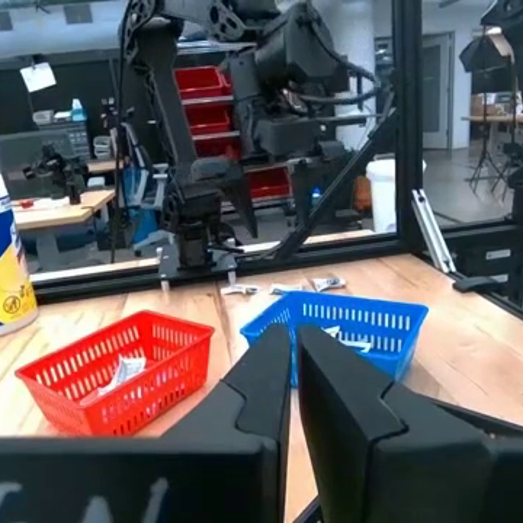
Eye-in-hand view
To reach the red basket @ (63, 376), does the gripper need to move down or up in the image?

down

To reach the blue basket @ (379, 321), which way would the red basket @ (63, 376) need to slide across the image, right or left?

right

